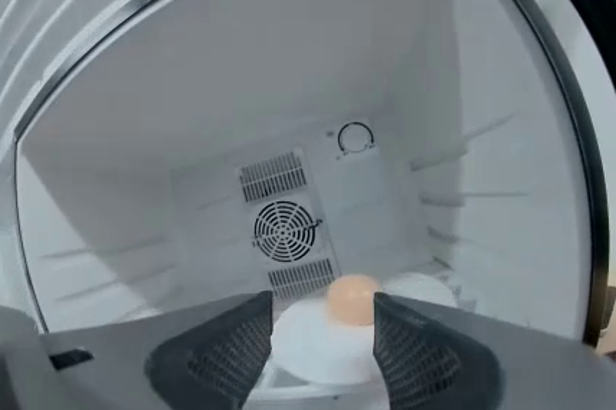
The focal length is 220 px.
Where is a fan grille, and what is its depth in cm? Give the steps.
Pixel: (284, 230)
Opposite edges: (262, 209), (307, 254)
Apparent span = √((307 − 262)² + (254 − 209)²) = 64 px
Real span ≈ 8.3 cm
Distance = focal length × real span ÷ apparent span = 220 × 8.3 ÷ 64 = 28.5 cm
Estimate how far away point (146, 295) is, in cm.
20.5
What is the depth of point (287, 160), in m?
0.283
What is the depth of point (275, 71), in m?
0.161
